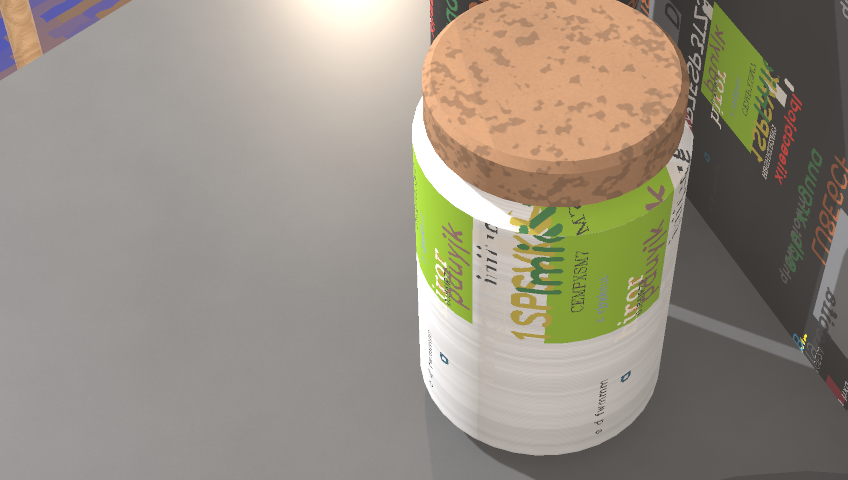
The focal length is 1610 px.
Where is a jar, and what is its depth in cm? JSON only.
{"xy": [548, 218], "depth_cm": 37.0}
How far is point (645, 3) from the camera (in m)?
0.49
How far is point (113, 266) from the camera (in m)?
0.49
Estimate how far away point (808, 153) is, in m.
0.43
